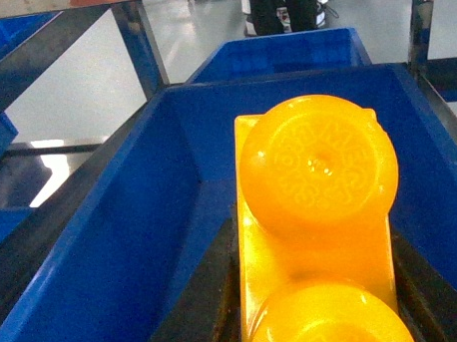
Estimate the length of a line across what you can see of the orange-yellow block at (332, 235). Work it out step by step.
Real span ≈ 2.8 cm
Edge pixels: (239, 239), (389, 234)
Apparent span = √((389 - 239)² + (239 - 234)²) = 150 px
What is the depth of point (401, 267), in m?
0.07
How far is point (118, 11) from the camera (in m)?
0.94
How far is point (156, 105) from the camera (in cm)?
56.7
